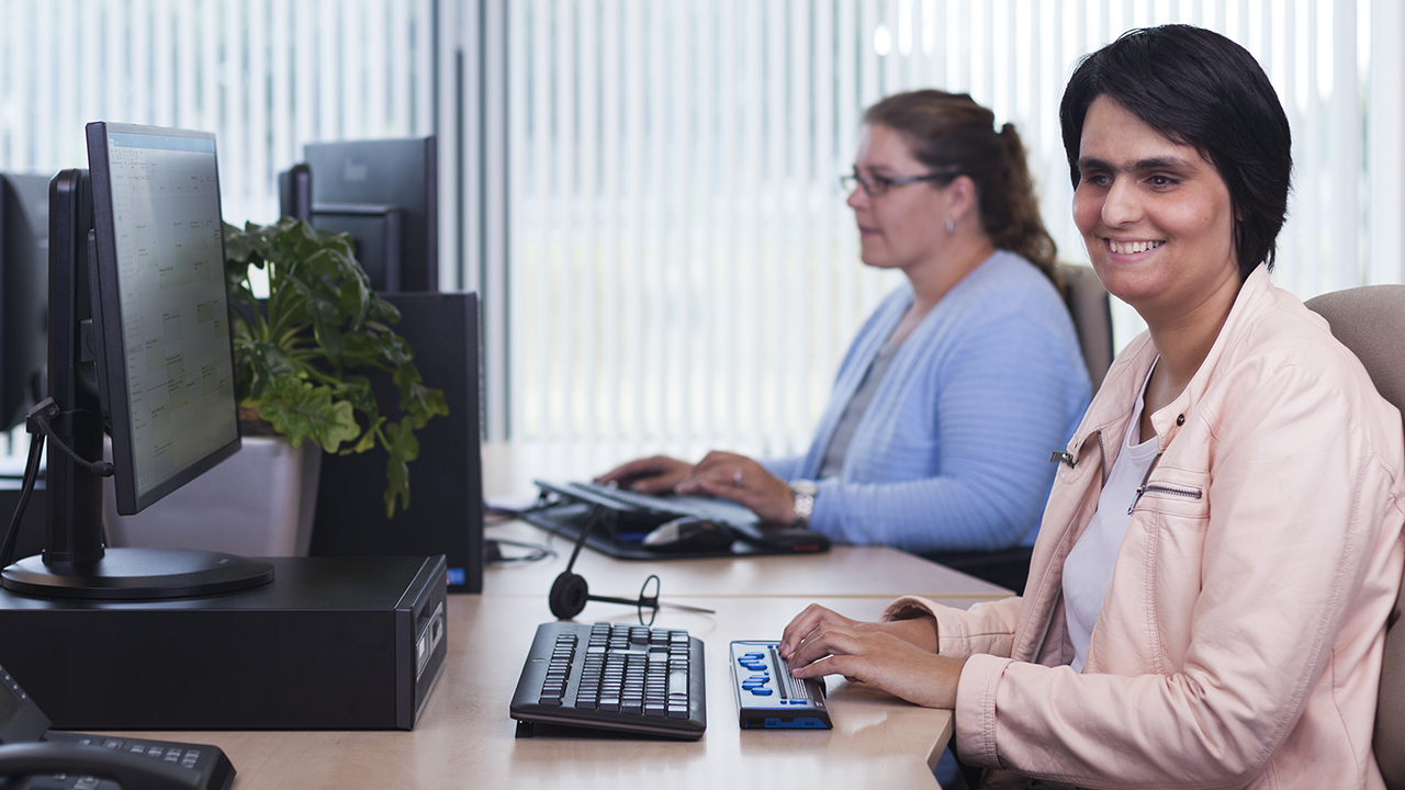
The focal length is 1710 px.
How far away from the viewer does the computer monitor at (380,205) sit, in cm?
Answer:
Approx. 229.9 cm
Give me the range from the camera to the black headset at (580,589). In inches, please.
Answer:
Approx. 72.8 in
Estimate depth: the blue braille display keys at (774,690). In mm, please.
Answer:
Approx. 1576 mm
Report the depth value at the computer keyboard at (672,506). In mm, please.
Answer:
Approx. 2334 mm
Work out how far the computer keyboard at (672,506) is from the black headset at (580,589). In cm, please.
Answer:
Approx. 49.6 cm
